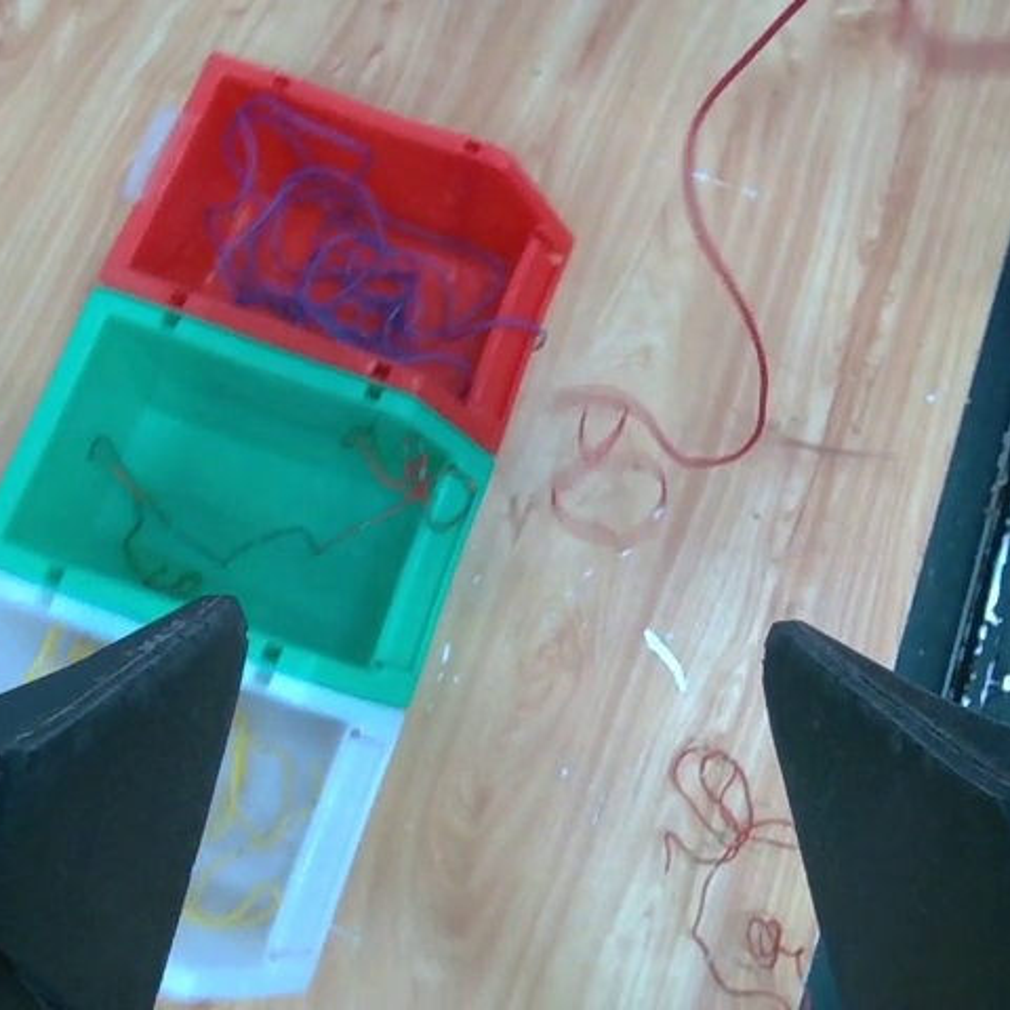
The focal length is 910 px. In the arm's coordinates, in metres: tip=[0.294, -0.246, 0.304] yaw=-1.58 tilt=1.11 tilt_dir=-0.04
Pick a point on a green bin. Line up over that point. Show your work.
Green bin: pixel (434, 611)
Going straight down, the gripper lands at: (468, 694)
Error right in the image ≈ -0.016 m
Error up in the image ≈ 0.035 m
Image right, in the arm's axes = (cos(yaw), sin(yaw)) = (cos(-1.58), sin(-1.58)) = (-0.009, -1.000)
Image up, in the arm's axes = (-sin(yaw), cos(yaw)) = (1.000, -0.009)
Move = error right * image right + error up * image up = -0.016 * (-0.009, -1.000) + 0.035 * (1.000, -0.009) = (0.035, 0.016) m
Target = tip + move = (0.294, -0.246) + (0.035, 0.016) = (0.329, -0.230) m
Distance to move = sqrt(0.035^2 + 0.016^2) = 0.038 m
Lined up to begin with (within 0.02 m)? 0.038 >= 0.02, so no
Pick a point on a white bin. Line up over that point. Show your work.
White bin: pixel (295, 867)
Going straight down, the gripper lands at: (468, 694)
Error right in the image ≈ -0.069 m
Error up in the image ≈ -0.073 m
Image right, in the arm's axes = (cos(yaw), sin(yaw)) = (cos(-1.58), sin(-1.58)) = (-0.009, -1.000)
Image up, in the arm's axes = (-sin(yaw), cos(yaw)) = (1.000, -0.009)
Move = error right * image right + error up * image up = -0.069 * (-0.009, -1.000) + (-0.073) * (1.000, -0.009) = (-0.072, 0.070) m
Target = tip + move = (0.294, -0.246) + (-0.072, 0.070) = (0.222, -0.176) m
Distance to move = sqrt((-0.072)^2 + 0.070^2) = 0.100 m
Lined up to begin with (within 0.02 m)? 0.100 >= 0.02, so no
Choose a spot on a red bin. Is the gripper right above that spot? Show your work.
Red bin: pixel (533, 285)
Going straight down, the gripper lands at: (468, 694)
Error right in the image ≈ 0.024 m
Error up in the image ≈ 0.188 m
Image right, in the arm's axes = (cos(yaw), sin(yaw)) = (cos(-1.58), sin(-1.58)) = (-0.009, -1.000)
Image up, in the arm's axes = (-sin(yaw), cos(yaw)) = (1.000, -0.009)
Move = error right * image right + error up * image up = 0.024 * (-0.009, -1.000) + 0.188 * (1.000, -0.009) = (0.188, -0.026) m
Target = tip + move = (0.294, -0.246) + (0.188, -0.026) = (0.482, -0.272) m
Distance to move = sqrt(0.188^2 + (-0.026)^2) = 0.190 m
Lined up (within 0.02 m)? 0.190 >= 0.02, so no
